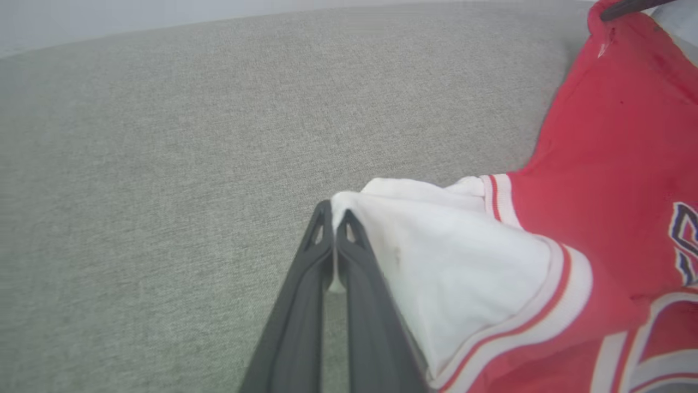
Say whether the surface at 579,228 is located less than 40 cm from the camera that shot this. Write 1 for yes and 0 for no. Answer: 1
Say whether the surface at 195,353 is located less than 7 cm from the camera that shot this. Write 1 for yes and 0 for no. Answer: 0
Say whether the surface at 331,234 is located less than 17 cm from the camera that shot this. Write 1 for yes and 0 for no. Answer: 1
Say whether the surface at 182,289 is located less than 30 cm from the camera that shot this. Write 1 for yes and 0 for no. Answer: 1
